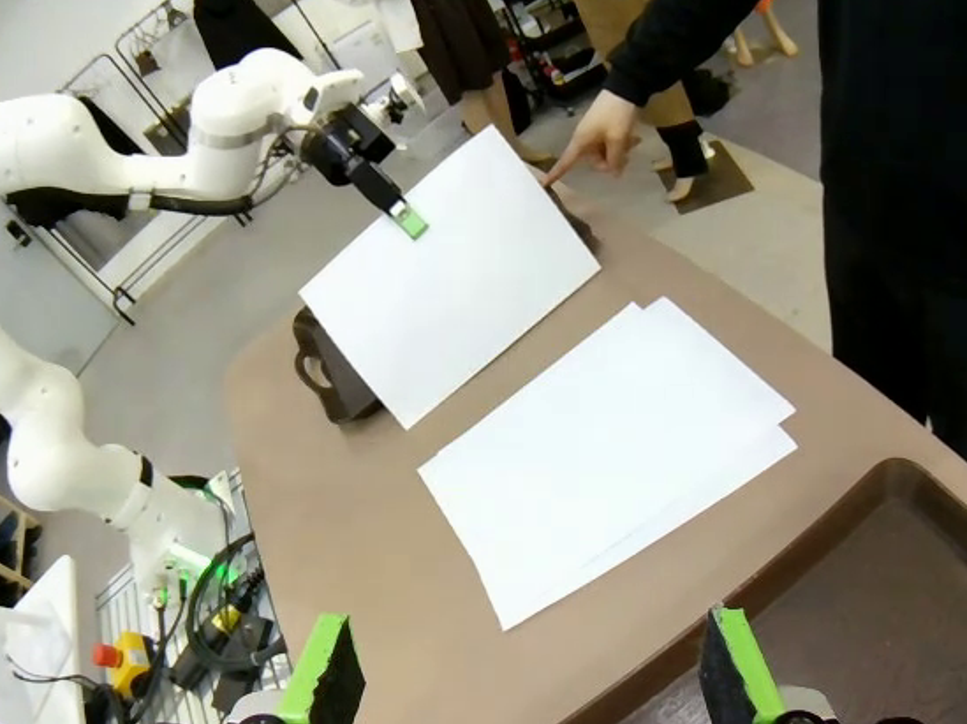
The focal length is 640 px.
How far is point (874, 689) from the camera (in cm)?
37.6
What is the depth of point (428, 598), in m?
0.578
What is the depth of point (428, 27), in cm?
180.0
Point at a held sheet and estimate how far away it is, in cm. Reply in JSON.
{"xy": [455, 282], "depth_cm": 69.8}
